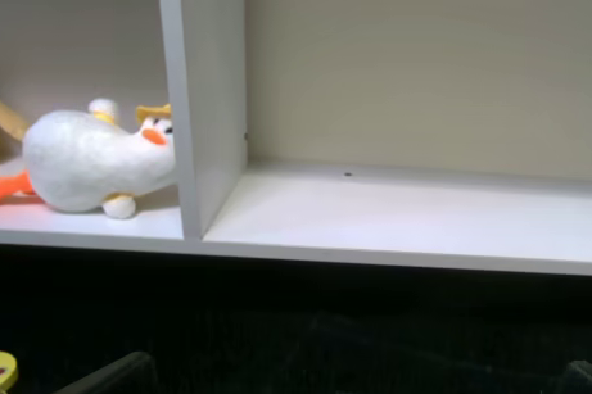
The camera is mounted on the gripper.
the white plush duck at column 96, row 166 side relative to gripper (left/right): Left
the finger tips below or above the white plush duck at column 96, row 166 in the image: Below
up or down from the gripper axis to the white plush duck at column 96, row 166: Down
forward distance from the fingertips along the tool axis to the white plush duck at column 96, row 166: 22.5 cm
